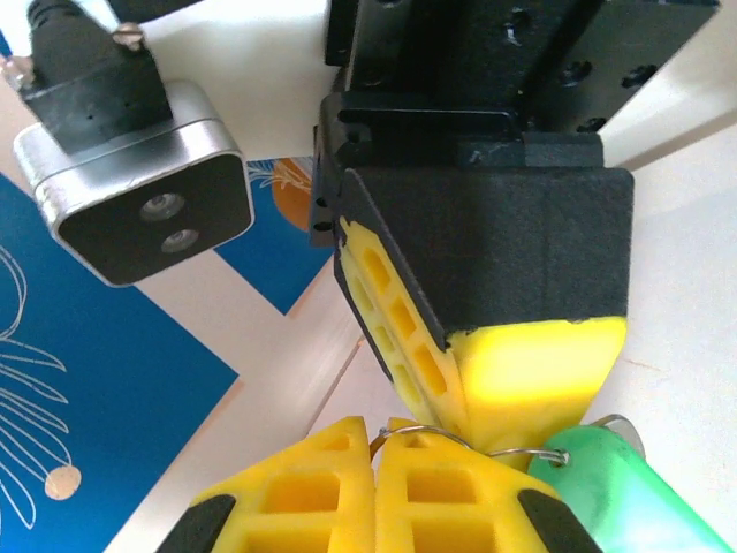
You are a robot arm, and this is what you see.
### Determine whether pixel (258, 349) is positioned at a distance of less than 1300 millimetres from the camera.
Yep

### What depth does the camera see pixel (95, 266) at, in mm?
Estimated at 99 millimetres.

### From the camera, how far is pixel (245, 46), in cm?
I'd estimate 9.7 centimetres.

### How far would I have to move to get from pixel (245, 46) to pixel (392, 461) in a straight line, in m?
It comes to 0.088 metres.

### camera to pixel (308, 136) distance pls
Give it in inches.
Roughly 5.0 inches.

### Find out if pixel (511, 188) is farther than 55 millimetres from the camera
Yep

